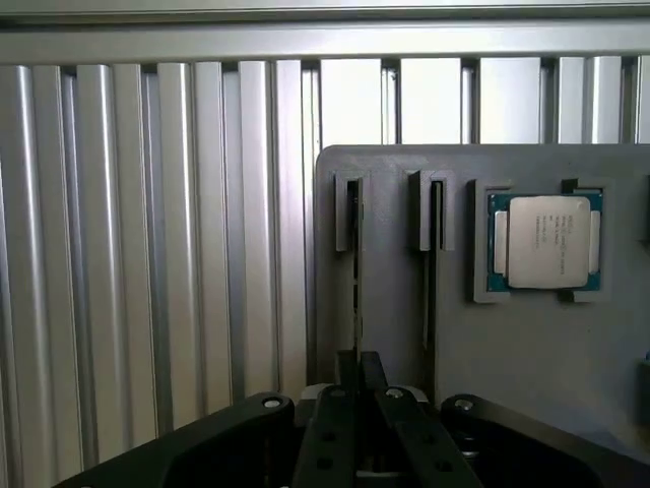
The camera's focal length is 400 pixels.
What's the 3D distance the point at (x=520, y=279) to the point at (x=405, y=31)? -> 0.132 m
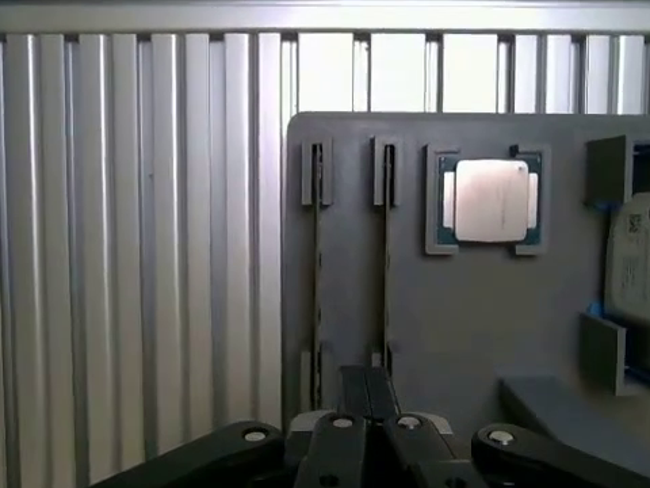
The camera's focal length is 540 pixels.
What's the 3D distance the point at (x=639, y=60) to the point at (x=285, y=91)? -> 0.198 m
